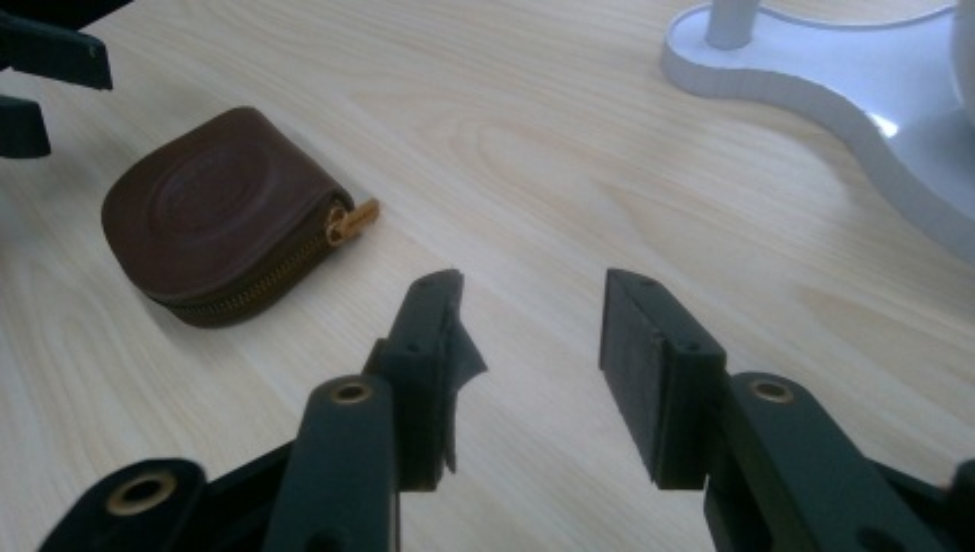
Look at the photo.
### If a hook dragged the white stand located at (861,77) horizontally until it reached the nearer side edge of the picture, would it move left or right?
right

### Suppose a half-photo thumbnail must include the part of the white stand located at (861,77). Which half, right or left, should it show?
right

